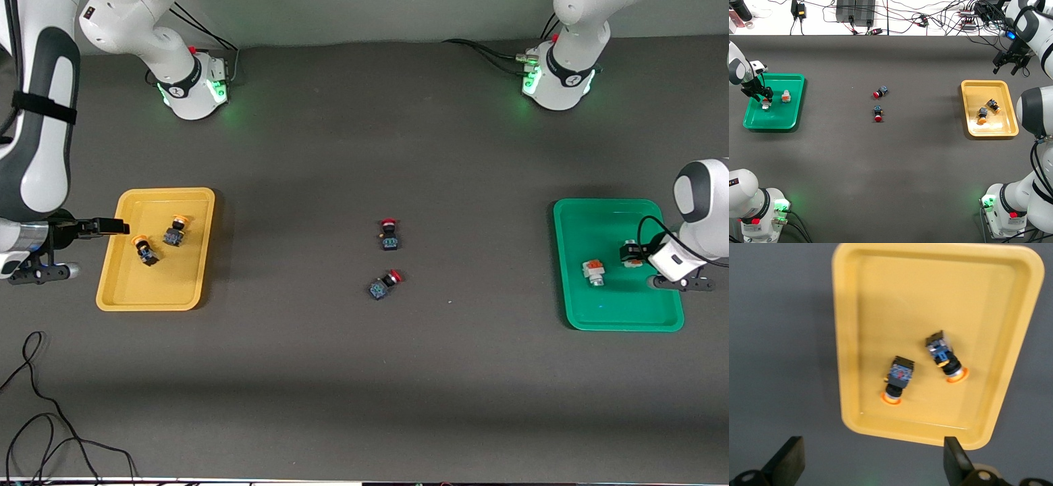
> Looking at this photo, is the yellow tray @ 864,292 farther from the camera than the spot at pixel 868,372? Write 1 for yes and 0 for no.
0
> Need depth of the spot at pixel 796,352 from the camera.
16.7 inches
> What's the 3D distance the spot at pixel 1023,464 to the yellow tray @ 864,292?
17.2 inches
